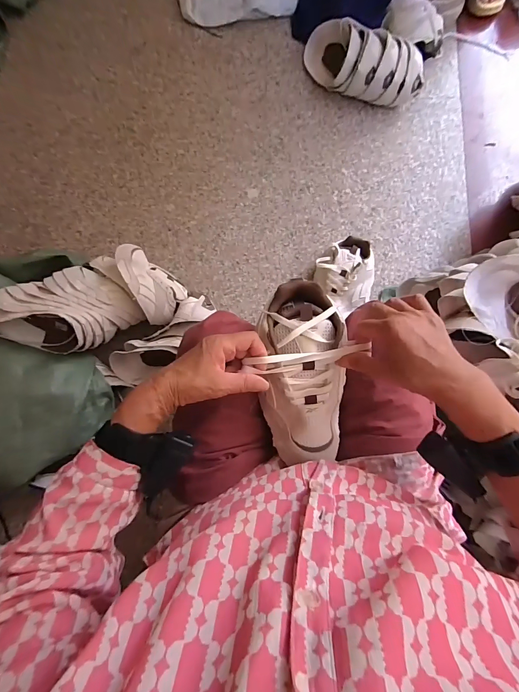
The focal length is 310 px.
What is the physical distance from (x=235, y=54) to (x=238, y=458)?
1.249 m

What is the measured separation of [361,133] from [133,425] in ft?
3.523

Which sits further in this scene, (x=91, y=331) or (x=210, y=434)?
(x=91, y=331)

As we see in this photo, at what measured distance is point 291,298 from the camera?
0.408 meters

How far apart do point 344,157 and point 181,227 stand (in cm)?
54.1

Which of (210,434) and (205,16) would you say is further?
(205,16)

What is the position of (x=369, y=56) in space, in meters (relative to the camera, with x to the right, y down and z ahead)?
(0.302, -0.796, 0.849)

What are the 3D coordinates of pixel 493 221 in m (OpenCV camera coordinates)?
(0.716, -0.379, 0.934)

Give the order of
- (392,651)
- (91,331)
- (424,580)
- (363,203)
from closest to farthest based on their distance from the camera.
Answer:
(392,651), (424,580), (91,331), (363,203)

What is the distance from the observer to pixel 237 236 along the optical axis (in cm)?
91.4

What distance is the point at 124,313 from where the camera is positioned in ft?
2.547

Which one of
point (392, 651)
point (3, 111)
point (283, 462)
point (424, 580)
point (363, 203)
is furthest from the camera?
point (3, 111)

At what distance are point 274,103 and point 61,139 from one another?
679mm

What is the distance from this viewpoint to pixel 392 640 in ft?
0.535

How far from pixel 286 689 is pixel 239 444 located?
26.7 centimetres

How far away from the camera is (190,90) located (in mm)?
987

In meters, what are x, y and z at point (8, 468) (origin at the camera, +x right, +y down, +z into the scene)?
(-0.538, 0.264, 0.664)

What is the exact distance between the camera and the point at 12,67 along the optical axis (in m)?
1.040

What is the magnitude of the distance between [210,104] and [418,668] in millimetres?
1266

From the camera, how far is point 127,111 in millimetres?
993

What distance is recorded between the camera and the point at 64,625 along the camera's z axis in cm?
23.1

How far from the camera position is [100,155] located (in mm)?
964

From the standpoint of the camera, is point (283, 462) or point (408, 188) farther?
point (408, 188)
